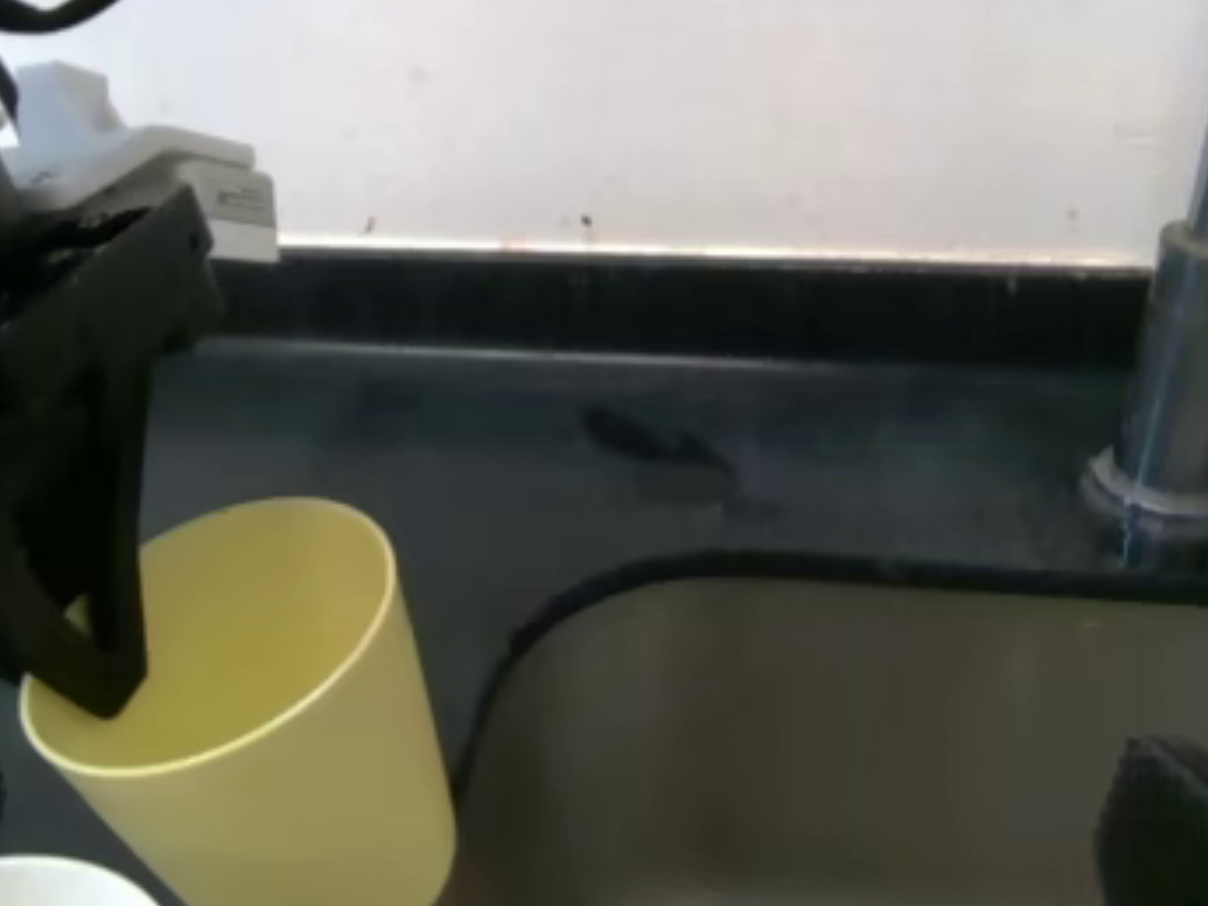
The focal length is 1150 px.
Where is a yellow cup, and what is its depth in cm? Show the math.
Position in the image: (260, 774)
Edges: (148, 863), (405, 616)
Apparent size = √((405 - 148)² + (863 - 616)²) = 356 px
Real size ≈ 7.0 cm
Depth = focal length · real size / apparent size = 1150 · 7.0 / 356 = 22.6 cm
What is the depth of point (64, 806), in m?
0.309
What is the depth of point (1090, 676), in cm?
34.0
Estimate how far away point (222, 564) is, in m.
0.268
